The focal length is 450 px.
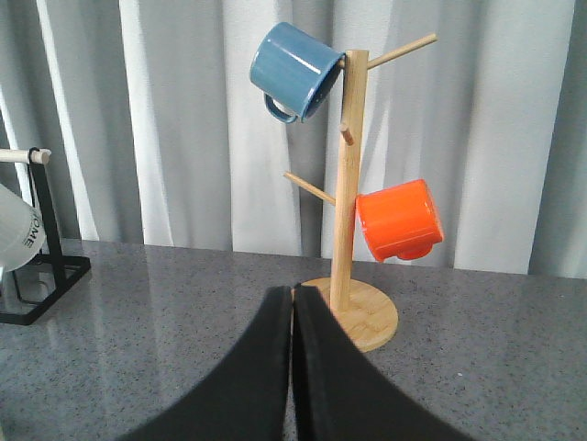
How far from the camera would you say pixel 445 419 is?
389mm

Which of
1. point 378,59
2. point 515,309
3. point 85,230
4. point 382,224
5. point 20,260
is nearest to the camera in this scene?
point 378,59

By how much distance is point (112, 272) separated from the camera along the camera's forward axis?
608mm

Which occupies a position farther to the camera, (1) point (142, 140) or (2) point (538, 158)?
(1) point (142, 140)

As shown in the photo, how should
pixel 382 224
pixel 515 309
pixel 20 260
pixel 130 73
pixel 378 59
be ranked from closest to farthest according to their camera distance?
pixel 378 59
pixel 382 224
pixel 20 260
pixel 515 309
pixel 130 73

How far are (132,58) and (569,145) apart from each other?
0.55 m

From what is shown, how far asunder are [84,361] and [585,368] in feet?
1.62

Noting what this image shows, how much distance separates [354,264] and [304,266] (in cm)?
7.2

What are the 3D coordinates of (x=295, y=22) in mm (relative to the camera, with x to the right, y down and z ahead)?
(7, -228, 553)

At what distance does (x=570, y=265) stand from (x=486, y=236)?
0.12 m

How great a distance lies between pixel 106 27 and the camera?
0.61 m

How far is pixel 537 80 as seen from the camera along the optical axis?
50.8cm

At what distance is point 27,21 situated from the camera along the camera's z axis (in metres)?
0.61

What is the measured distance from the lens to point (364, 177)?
23.18 inches

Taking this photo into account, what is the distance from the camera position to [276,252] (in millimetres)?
665

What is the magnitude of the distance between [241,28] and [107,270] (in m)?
0.36

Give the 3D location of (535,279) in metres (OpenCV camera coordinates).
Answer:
(0.325, 0.093, 0.605)

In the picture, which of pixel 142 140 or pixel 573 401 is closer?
pixel 573 401

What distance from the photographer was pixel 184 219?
2.231 feet

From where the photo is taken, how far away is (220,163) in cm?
64.9

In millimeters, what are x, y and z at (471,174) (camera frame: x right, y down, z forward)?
(230, -45, 576)

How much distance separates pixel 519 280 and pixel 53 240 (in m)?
0.59

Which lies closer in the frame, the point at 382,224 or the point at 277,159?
the point at 382,224
